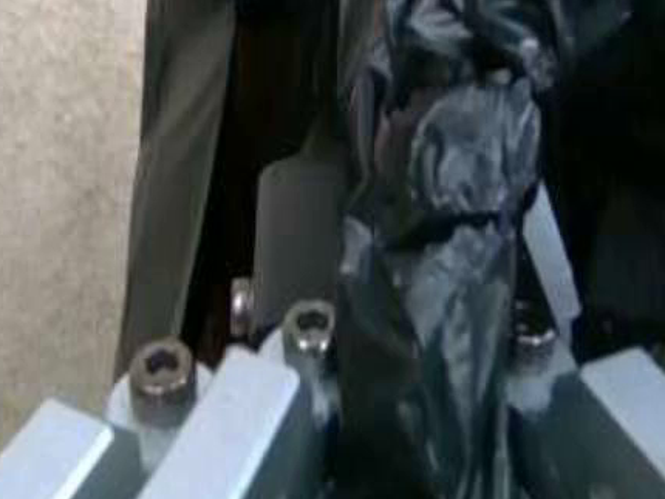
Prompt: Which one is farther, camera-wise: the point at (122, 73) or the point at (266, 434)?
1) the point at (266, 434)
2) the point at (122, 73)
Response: 2

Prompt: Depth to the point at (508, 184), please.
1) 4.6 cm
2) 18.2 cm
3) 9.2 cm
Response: 3

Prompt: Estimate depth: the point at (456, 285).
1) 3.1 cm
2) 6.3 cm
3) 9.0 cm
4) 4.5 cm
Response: 3

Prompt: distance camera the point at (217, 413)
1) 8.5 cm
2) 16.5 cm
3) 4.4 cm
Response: 1

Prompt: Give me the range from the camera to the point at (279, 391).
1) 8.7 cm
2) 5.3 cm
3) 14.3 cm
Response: 1

